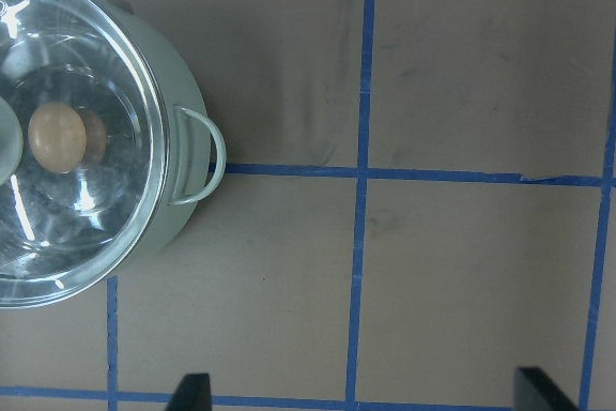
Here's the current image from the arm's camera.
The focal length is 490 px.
Relative to the camera, the lid at <73, 150> sits at a depth of 402 mm.
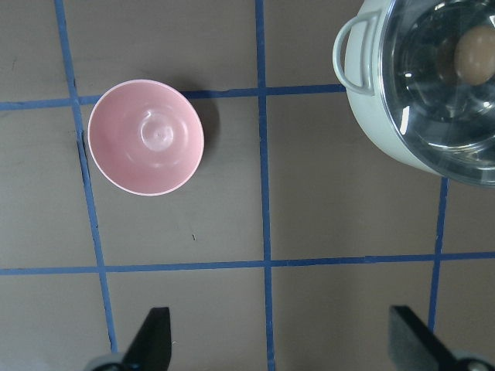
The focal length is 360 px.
Relative to the camera, the egg at <475, 49> sits at a depth of 363 mm.
